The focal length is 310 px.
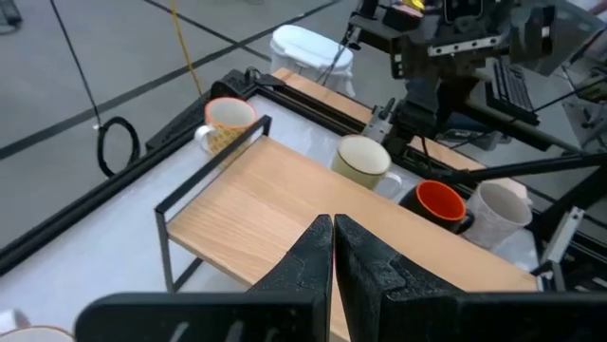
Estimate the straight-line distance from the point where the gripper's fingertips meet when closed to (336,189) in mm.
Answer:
295

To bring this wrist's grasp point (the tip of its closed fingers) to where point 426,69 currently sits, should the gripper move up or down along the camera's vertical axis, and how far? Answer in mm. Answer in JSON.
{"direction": "up", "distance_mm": 151}

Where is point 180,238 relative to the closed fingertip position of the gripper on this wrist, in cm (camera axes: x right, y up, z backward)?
(-13.4, -4.5, -19.4)

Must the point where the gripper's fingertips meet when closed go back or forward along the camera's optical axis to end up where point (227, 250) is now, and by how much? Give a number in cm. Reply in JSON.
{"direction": "forward", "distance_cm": 19.8}

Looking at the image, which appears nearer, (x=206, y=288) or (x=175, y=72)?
(x=206, y=288)

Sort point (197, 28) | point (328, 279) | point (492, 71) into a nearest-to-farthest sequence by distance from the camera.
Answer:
point (328, 279) < point (492, 71) < point (197, 28)

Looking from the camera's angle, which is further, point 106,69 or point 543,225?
point 106,69

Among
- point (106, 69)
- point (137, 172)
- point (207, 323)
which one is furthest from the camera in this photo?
point (106, 69)

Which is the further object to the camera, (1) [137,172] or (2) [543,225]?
(2) [543,225]

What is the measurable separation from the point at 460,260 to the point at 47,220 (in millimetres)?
546

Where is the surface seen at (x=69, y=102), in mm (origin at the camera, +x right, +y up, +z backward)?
(-1457, 445, -1873)

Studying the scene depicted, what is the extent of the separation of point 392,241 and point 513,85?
949 millimetres

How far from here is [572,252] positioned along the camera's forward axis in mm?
688

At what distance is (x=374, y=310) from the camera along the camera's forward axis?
6.2 cm

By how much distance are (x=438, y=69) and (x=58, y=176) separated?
5.816 ft

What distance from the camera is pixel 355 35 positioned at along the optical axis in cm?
100.8

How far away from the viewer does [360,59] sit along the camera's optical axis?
10.019 ft

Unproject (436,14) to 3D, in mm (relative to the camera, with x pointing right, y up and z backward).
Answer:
(169, 206, -393)

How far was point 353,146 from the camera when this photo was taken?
0.537 metres

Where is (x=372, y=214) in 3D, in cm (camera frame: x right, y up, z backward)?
(8.4, -5.0, -38.8)

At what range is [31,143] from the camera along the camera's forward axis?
158.3 cm

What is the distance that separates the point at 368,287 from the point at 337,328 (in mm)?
245

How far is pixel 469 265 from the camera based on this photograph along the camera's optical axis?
369mm

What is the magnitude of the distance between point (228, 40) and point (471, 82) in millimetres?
2569

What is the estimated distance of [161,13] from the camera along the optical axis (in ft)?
9.802

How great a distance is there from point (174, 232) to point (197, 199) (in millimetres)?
46

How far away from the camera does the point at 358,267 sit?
0.234 feet
